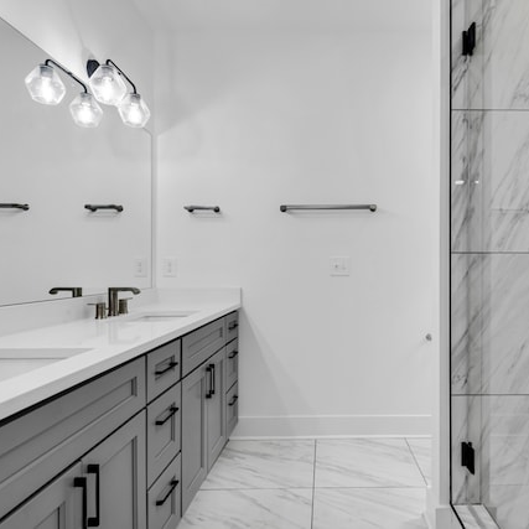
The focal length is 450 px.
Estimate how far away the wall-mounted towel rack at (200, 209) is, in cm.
266.4
